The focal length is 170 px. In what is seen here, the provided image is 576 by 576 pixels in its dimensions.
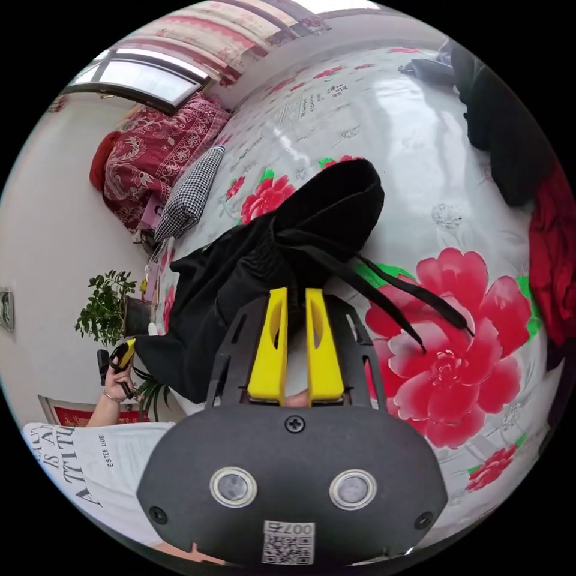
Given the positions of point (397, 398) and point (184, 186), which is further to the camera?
point (184, 186)

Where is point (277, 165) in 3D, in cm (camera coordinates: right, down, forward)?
(-2.4, -30.6, 33.5)

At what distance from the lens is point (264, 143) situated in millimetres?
407

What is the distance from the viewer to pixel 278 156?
344mm

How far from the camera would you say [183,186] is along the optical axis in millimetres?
502

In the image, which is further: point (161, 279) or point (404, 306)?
point (161, 279)

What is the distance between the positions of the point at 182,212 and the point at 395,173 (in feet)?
2.217

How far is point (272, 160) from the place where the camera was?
14.01 inches

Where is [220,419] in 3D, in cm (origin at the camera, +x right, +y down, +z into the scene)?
(-2.3, 4.3, 4.5)

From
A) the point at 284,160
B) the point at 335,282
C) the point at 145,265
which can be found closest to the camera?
the point at 335,282

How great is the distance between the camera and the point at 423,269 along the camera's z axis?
0.146 m

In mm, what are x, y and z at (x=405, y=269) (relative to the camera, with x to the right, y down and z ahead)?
(131, -27, 159)

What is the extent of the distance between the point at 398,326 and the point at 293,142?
46.0 cm

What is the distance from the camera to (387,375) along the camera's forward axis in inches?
5.90

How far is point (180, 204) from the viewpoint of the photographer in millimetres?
499

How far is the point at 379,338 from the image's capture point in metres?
0.162

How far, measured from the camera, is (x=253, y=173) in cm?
39.5

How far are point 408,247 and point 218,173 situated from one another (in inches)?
30.20

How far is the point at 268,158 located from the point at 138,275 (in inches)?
55.52

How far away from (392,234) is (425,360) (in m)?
0.146

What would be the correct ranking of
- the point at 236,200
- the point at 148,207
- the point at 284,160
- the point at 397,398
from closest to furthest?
the point at 397,398 < the point at 284,160 < the point at 236,200 < the point at 148,207

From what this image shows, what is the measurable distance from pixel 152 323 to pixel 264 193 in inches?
35.77
